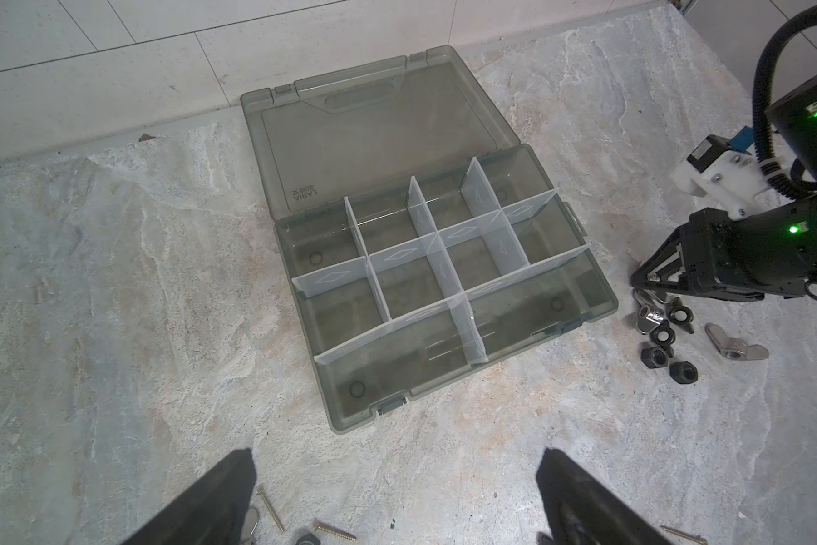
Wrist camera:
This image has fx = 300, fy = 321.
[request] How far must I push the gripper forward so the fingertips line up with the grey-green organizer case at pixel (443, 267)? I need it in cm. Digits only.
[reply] 23.0
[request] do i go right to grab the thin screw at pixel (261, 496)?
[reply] no
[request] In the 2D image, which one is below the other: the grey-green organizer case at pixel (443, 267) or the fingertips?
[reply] the fingertips
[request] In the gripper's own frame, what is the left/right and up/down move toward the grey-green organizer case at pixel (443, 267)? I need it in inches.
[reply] 2.0 right and 1.4 down
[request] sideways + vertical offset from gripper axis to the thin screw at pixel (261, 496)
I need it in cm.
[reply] 12.0 left and 19.3 down
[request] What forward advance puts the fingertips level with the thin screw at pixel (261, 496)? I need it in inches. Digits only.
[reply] 4.3
